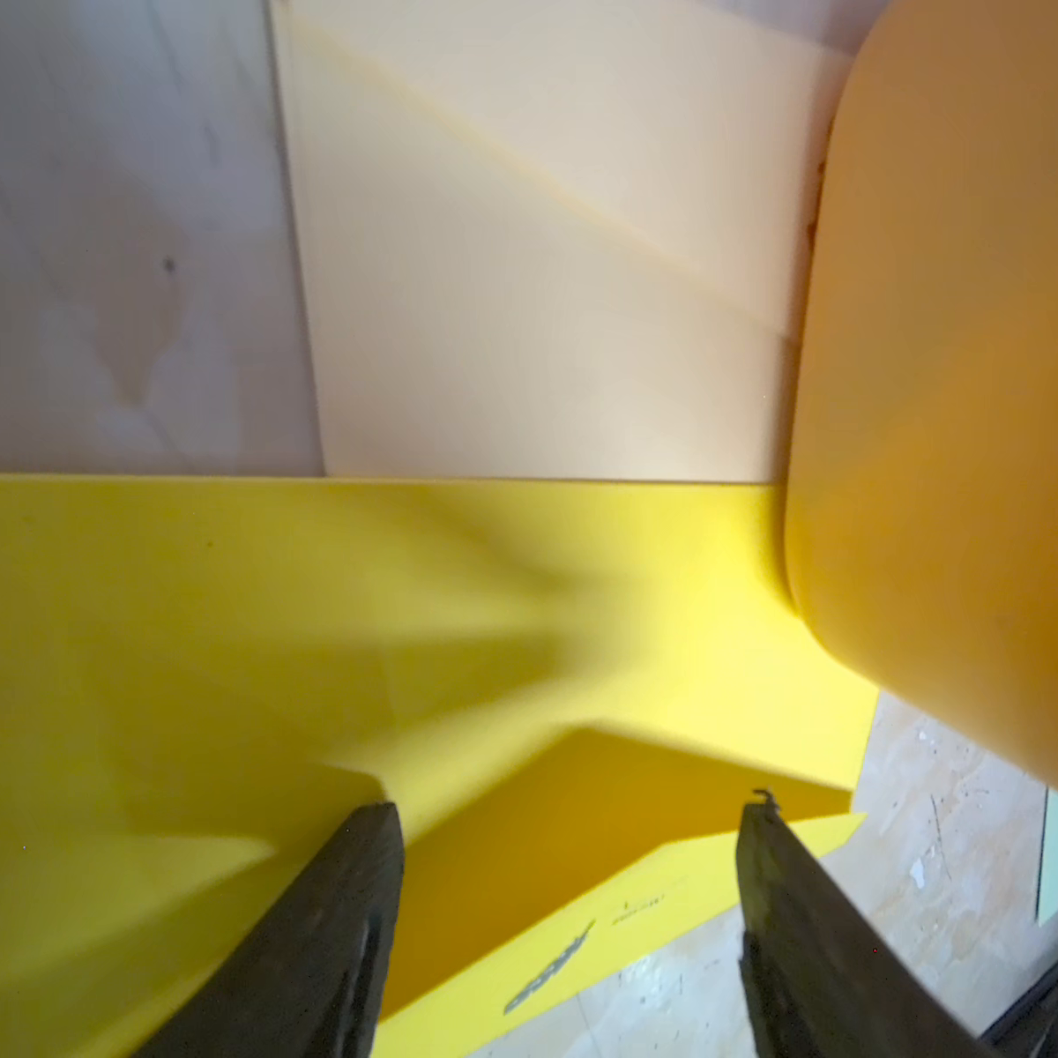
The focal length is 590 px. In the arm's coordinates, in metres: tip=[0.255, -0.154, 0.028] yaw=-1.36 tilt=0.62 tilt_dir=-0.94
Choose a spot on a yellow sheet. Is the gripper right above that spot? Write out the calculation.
Yellow sheet: pixel (56, 699)
Where the gripper would land: (504, 781)
Offset right in the picture ≈ -0.059 m
Offset up in the picture ≈ 0.034 m
Picture right, in the arm's axes = (cos(yaw), sin(yaw)) = (cos(-1.36), sin(-1.36)) = (0.209, -0.978)
Picture up, in the arm's axes = (-sin(yaw), cos(yaw)) = (0.978, 0.209)
Move = offset right × picture right + offset up × picture up = -0.059 × (0.209, -0.978) + 0.034 × (0.978, 0.209) = (0.021, 0.065) m
Target = tip + move = (0.255, -0.154) + (0.021, 0.065) = (0.276, -0.089) m
Distance to move = √(0.021² + 0.065²) = 0.068 m
Lined up (within 0.02 m)? 0.068 ≥ 0.02, so no
